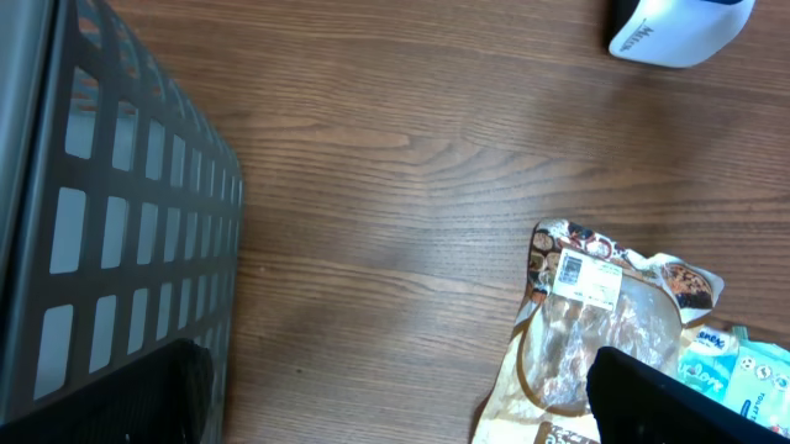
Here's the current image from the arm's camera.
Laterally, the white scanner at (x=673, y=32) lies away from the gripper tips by 9.0 inches to the right.
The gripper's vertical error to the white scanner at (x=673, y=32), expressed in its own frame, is 2.7 inches up.
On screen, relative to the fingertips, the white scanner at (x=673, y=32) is higher.
